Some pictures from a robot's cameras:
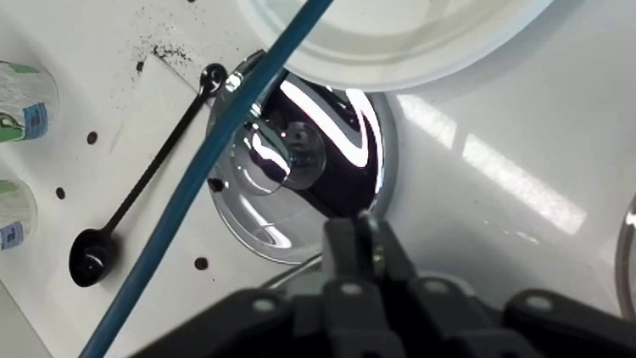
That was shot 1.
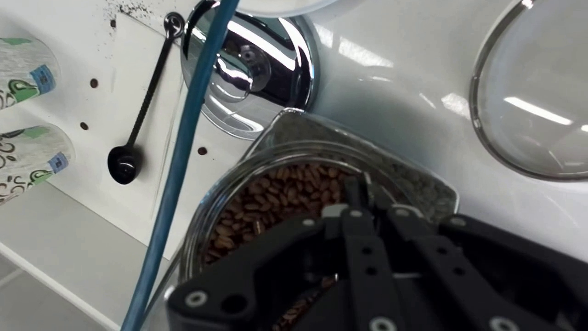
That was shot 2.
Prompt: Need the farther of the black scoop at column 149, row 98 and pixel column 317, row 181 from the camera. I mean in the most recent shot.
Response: black scoop at column 149, row 98

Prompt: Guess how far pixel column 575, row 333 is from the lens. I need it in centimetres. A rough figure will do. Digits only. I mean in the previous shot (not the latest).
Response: 12

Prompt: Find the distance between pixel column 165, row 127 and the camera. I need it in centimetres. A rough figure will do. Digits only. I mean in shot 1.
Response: 43

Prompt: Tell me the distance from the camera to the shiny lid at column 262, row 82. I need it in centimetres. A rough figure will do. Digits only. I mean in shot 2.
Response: 29

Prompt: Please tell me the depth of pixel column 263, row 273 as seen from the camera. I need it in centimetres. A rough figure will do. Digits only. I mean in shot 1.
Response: 39

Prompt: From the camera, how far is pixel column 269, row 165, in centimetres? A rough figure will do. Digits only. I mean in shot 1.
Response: 35

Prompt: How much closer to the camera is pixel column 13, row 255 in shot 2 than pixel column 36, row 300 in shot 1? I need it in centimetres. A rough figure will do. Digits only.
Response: 13

